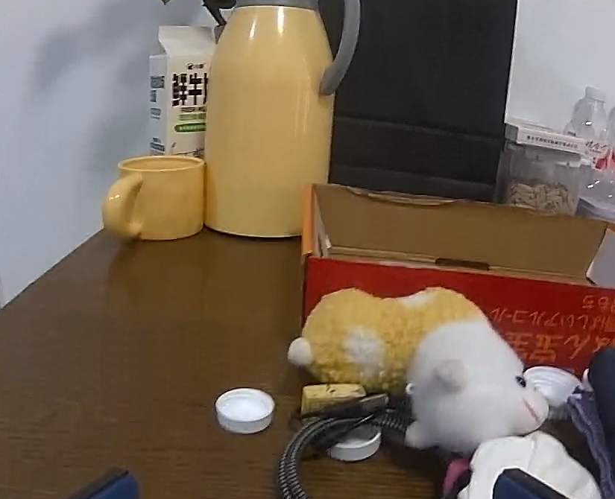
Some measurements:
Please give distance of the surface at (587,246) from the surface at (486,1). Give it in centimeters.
33.2 cm
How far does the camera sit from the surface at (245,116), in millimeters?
560 mm
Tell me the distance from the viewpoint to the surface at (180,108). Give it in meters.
0.638 m
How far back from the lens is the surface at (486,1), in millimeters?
634 mm
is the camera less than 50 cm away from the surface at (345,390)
yes
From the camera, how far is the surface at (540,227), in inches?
21.5 in
